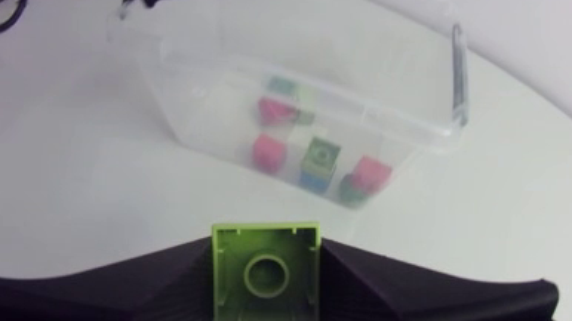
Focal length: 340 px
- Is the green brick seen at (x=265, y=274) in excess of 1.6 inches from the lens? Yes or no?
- yes
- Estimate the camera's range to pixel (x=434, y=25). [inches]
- Somewhere near 11.7 inches.
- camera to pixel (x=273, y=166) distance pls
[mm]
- Around 333 millimetres.
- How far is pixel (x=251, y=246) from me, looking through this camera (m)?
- I'd say 0.094 metres.
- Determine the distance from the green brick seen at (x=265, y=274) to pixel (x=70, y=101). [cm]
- Around 44.7 centimetres, point to point.
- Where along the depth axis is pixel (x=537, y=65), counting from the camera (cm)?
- It's roughly 47.4 centimetres from the lens.
